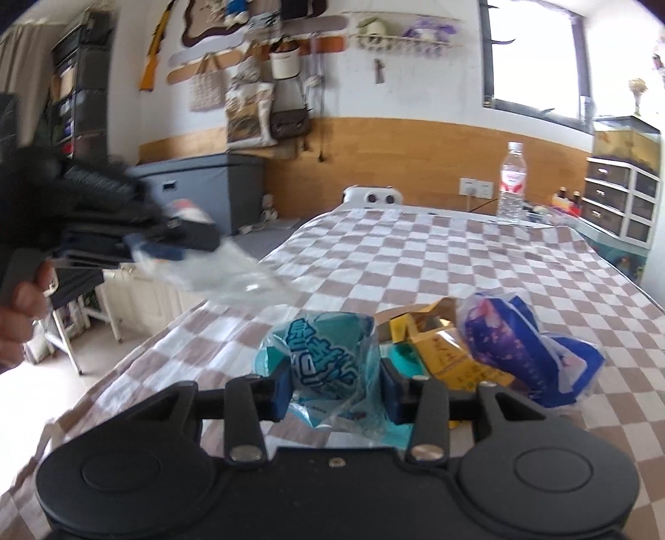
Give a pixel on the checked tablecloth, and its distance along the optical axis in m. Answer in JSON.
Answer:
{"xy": [457, 257], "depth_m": 0.478}

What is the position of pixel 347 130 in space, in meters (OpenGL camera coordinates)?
(0.039, 0.772, -1.370)

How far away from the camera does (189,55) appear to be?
4.353ft

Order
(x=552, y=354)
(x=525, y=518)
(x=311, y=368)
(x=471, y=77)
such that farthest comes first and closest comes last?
(x=471, y=77), (x=552, y=354), (x=311, y=368), (x=525, y=518)

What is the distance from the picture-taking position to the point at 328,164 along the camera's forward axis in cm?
145.9

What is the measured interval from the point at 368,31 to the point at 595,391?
61.49 inches

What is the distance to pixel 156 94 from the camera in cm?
147.3

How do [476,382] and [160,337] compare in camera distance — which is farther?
[160,337]

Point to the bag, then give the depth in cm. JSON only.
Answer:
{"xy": [216, 274], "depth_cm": 18.2}

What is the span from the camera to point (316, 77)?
1.259 metres

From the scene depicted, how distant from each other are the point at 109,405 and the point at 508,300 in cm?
31.9

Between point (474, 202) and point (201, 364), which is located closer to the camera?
point (201, 364)

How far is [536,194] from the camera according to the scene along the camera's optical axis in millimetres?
1263

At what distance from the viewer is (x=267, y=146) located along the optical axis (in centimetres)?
144.1

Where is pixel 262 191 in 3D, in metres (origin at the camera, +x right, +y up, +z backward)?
(-0.406, 0.516, -1.551)

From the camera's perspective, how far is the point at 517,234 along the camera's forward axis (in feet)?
1.945

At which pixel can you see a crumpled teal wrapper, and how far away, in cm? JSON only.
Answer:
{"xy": [324, 349], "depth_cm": 12.5}

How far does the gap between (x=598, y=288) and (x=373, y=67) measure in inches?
54.39

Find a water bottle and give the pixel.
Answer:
(513, 182)

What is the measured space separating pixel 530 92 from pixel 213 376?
1.781 meters

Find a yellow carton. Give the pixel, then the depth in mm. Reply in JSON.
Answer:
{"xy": [448, 357], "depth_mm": 189}

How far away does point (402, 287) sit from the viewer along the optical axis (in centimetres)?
37.1
